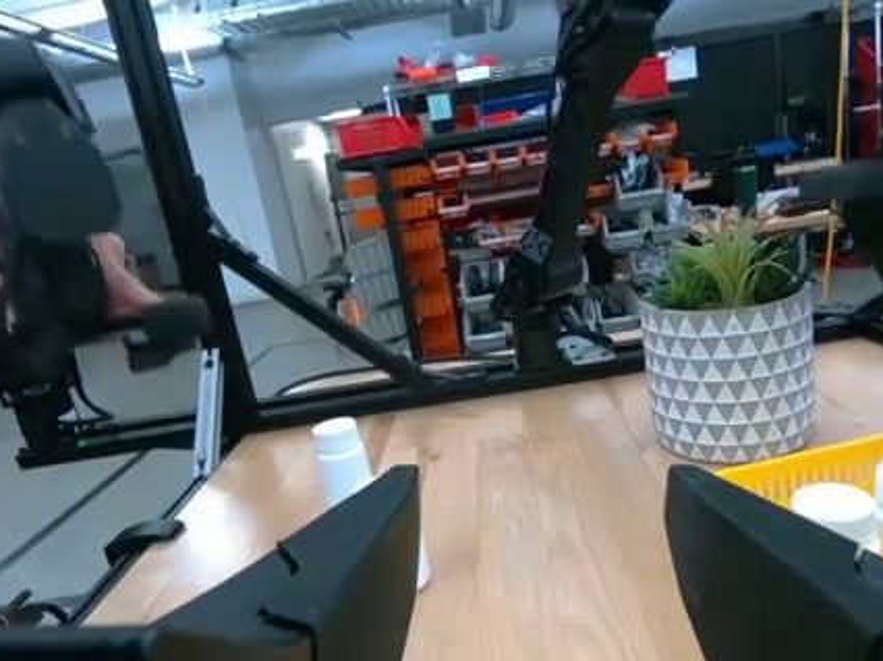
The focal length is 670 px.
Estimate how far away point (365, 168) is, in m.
2.402
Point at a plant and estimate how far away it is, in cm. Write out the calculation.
Pixel: (728, 270)
Endpoints: (665, 263), (794, 254)
Span in pixels = sqrt((794 - 665)^2 + (263 - 254)^2) = 129 px
True span: about 9.5 cm
Distance from the camera = focal length * true span / span in pixels = 670 * 9.5 / 129 = 49.3 cm
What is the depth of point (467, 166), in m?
2.313
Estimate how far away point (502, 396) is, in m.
0.780
